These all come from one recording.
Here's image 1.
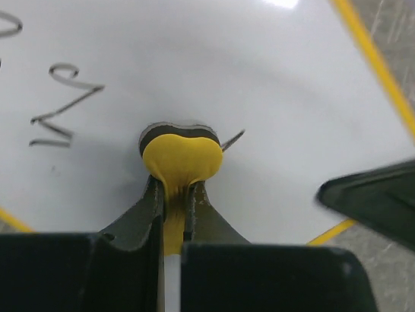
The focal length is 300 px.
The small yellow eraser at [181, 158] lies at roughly five inches from the camera.
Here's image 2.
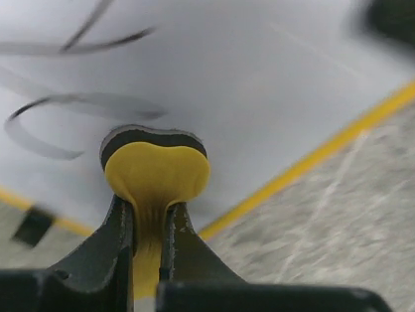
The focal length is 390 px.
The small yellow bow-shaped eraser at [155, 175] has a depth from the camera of five inches.
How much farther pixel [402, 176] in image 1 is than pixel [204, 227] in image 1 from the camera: three inches.
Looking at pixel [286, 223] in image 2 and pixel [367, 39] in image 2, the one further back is pixel [286, 223] in image 2.
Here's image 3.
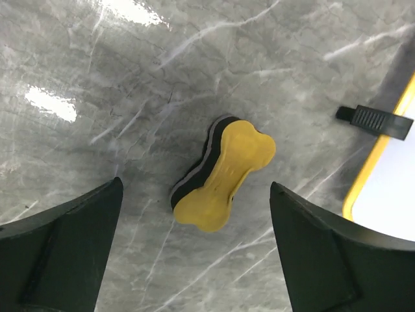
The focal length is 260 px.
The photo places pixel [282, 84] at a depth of six inches.
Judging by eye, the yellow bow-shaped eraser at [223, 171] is six inches from the camera.
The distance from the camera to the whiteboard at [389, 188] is six inches.
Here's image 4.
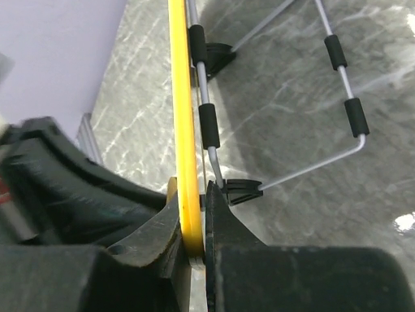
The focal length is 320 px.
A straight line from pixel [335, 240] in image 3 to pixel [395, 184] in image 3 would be five inches long.
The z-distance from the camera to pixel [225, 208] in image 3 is six inches.
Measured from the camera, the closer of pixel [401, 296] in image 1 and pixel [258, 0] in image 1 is pixel [258, 0] in image 1.
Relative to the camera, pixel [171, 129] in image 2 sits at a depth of six inches.
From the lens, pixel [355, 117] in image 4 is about nine inches away.
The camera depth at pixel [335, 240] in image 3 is three inches.
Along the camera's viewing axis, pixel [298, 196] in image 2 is thirteen inches out.
